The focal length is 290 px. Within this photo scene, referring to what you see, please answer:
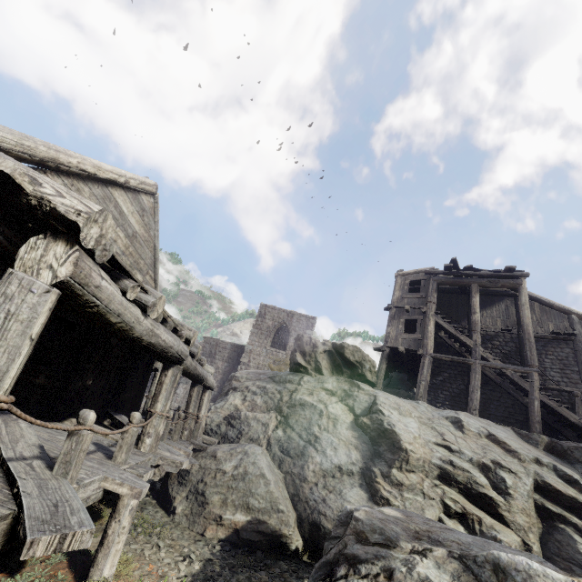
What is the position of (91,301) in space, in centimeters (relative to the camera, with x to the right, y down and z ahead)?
(-218, 11, 318)

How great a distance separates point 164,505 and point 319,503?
4.72 m

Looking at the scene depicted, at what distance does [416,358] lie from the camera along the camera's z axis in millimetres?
17875

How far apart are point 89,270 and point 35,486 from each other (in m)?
2.16

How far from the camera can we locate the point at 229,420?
12773mm

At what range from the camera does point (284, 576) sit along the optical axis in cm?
691

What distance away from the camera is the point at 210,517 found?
799 cm

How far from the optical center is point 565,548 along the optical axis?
7.93 m

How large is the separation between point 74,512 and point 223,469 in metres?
7.17

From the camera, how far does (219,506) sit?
26.8 feet

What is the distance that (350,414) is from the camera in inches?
435

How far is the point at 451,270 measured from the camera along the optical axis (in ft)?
59.0

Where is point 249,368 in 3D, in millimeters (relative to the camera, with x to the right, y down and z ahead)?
(-3919, 7364, 27562)

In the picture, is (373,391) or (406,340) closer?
(373,391)

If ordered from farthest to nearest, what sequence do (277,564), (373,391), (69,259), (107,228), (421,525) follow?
(373,391) → (277,564) → (421,525) → (107,228) → (69,259)

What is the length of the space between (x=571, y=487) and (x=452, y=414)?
140 inches

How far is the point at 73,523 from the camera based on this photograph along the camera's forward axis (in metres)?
2.50

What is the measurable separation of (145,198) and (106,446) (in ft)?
19.6

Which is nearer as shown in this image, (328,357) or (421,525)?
(421,525)

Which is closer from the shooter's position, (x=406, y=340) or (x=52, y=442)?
(x=52, y=442)

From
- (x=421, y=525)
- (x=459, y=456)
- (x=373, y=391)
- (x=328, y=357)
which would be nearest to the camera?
(x=421, y=525)

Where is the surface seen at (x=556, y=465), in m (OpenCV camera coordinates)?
(8.59, 5.64, 9.43)

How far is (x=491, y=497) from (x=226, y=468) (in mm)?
7793
